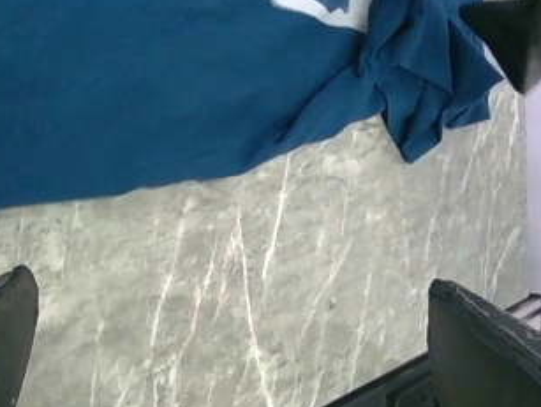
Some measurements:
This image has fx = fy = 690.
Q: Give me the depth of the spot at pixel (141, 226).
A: I'd estimate 0.364 m.
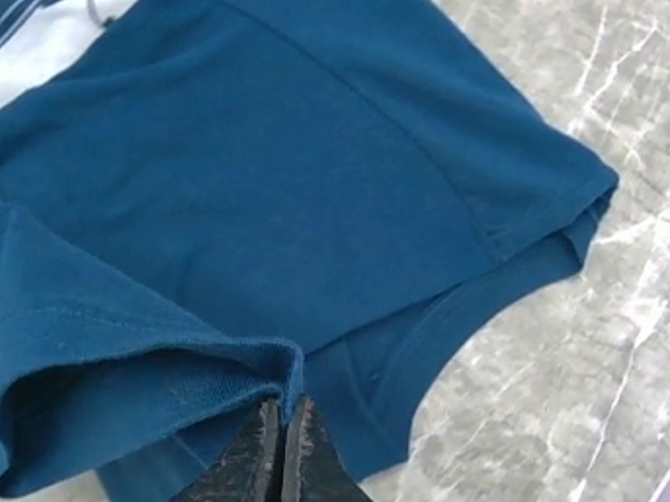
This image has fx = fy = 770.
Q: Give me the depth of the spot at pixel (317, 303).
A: I'd estimate 0.361 m.
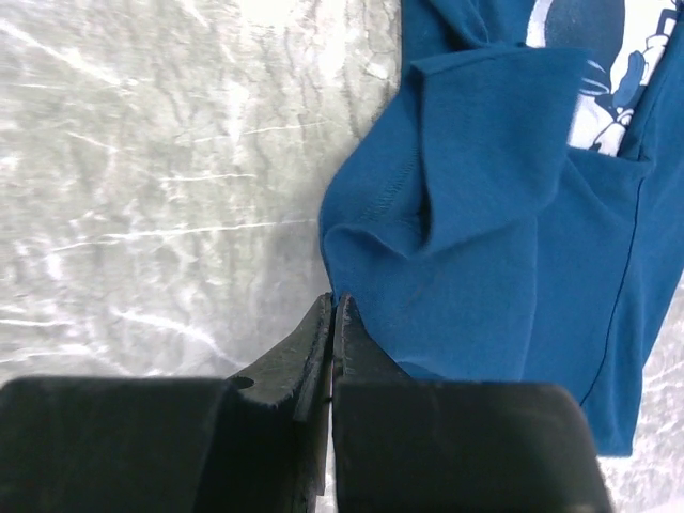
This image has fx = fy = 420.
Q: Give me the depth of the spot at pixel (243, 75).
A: I'd estimate 0.171 m.
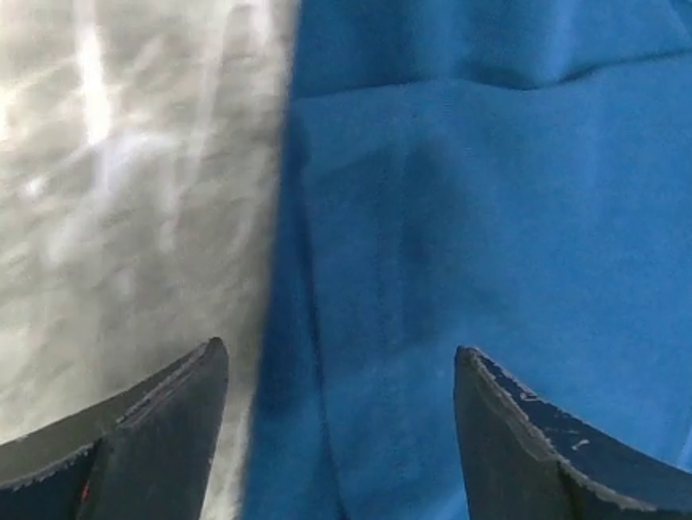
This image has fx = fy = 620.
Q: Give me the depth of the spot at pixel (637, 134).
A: I'd estimate 0.184 m.
